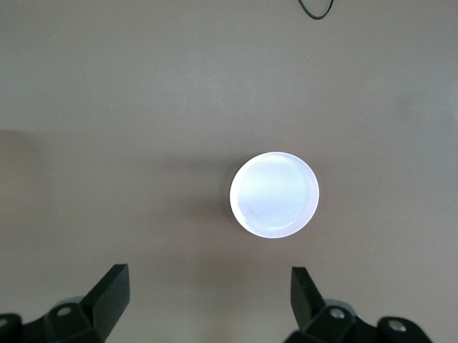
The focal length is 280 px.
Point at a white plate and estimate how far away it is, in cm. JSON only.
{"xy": [274, 196], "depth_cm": 58.9}
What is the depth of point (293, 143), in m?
0.575
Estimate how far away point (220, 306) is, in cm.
63.9
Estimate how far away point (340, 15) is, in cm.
53.4
